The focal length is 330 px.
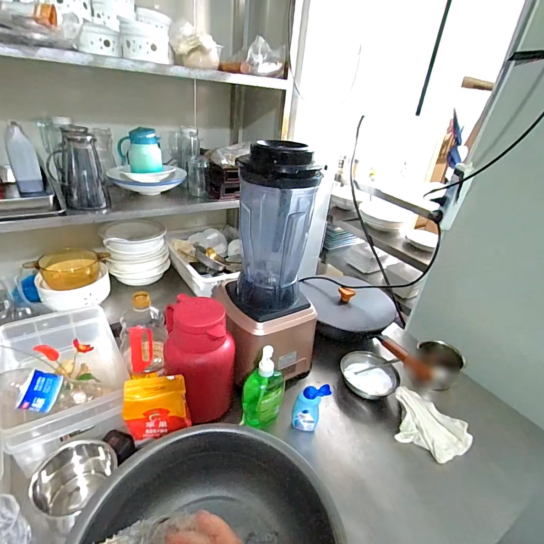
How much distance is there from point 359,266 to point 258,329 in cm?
102.8

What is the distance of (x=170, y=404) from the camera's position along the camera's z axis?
23.30 inches

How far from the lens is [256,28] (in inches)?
55.32

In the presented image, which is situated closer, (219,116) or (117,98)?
(117,98)

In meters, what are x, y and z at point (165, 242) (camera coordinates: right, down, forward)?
(-0.487, -0.134, 1.532)

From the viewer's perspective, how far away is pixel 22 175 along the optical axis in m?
1.164

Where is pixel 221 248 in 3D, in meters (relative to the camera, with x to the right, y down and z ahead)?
(-0.240, -0.111, 1.597)

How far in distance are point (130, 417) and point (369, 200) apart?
5.848 ft

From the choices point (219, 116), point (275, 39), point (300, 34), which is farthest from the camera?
point (219, 116)

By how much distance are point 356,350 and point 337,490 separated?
0.323 metres

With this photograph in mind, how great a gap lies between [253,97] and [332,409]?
140.1 cm

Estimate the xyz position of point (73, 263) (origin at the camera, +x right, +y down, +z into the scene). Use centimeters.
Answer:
(-83.9, -3.8, 141.4)

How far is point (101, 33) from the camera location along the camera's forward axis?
1026mm

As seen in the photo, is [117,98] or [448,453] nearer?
[448,453]

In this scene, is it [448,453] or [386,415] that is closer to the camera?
[448,453]

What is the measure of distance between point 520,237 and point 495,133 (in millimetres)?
284

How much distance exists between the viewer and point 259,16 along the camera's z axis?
1.412m

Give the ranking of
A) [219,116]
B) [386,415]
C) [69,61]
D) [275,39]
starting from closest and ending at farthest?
1. [386,415]
2. [69,61]
3. [275,39]
4. [219,116]

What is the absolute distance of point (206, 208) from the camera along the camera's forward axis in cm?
126.0

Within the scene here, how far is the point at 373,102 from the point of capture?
1.715 metres

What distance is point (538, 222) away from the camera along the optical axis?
810 millimetres

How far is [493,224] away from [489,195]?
87 millimetres

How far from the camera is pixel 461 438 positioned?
0.711m
